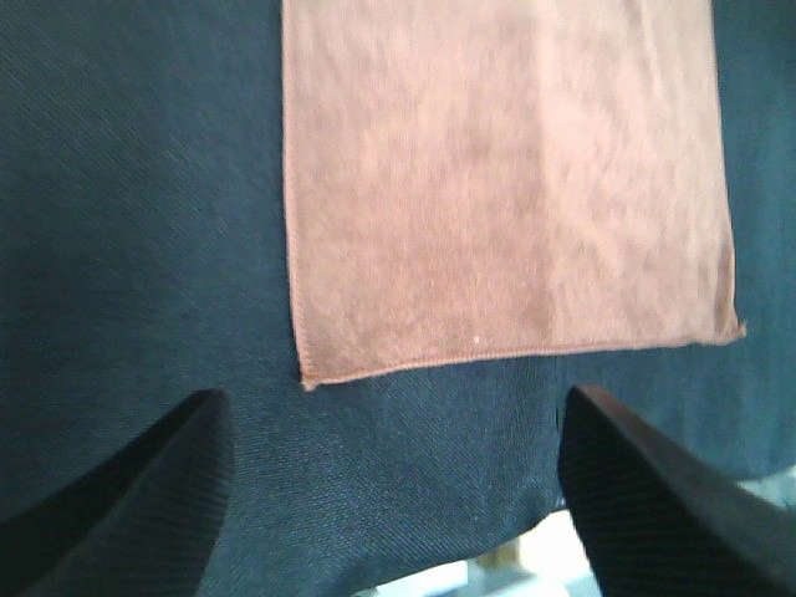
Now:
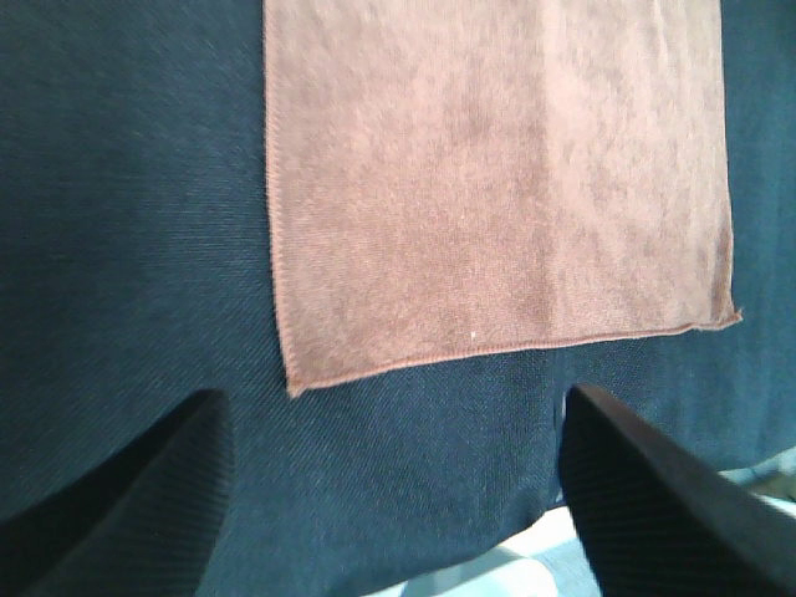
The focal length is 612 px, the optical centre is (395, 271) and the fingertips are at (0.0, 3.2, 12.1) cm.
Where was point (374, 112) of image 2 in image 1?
[382, 137]
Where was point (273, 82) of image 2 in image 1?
[290, 112]
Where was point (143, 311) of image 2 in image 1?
[174, 310]
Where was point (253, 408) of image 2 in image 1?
[270, 399]
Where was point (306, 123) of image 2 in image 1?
[320, 147]
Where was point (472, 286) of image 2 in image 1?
[474, 295]
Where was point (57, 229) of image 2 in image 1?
[100, 237]
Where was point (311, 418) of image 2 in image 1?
[324, 411]
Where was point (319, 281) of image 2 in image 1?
[331, 287]
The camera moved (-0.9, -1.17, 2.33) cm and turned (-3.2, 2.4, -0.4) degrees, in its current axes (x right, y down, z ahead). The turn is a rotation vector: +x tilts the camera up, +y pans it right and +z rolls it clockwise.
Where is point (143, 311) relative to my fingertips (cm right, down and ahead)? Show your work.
Same point in image 1: (174, 310)
Lens distortion: small
Corrected for the turn = (174, 310) rotated by (3.2, -2.4, 0.4) degrees = (145, 274)
Shift in y = 274 - 311 = -37 px
Pixels from centre = 274 - 271 = 3 px
Depth = (focal length * move down - pixels from centre * move ahead) / shift = (612 * (-1.17) - 3 * 2.33) / (-37) = (-716.04 - 6.99) / (-37) = -723.03 / (-37) = 19.5 cm
Right of the camera = (x - centre x) * depth / focal length = (143 - 395) * 19.5 / 612 = -8.0 cm
Down from the camera = (y - centre y) * depth / focal length = (311 - 271) * 19.5 / 612 = 1.3 cm
From the fingertips = (right, down, depth) - fingertips = (-8.0, 1.3, 19.5) - (0.0, 3.2, 12.1) = (-8.0, -1.9, 7.4) cm
If I closed now, would that point be between the fingertips? no
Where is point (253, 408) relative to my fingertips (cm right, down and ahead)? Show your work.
Same point in image 1: (270, 399)
Lens distortion: small
Corrected for the turn = (270, 399) rotated by (3.2, -2.4, 0.4) degrees = (244, 364)
Shift in y = 364 - 408 = -44 px
Pixels from centre = 364 - 271 = 93 px
Depth = (focal length * move down - pixels from centre * move ahead) / shift = (612 * (-1.17) - 93 * 2.33) / (-44) = (-716.04 - 216.69) / (-44) = -932.73 / (-44) = 21.2 cm
Right of the camera = (x - centre x) * depth / focal length = (253 - 395) * 21.2 / 612 = -4.9 cm
Down from the camera = (y - centre y) * depth / focal length = (408 - 271) * 21.2 / 612 = 4.7 cm
From the fingertips = (right, down, depth) - fingertips = (-4.9, 4.7, 21.2) - (0.0, 3.2, 12.1) = (-4.9, 1.5, 9.1) cm
If I closed now, would that point be between the fingertips? no
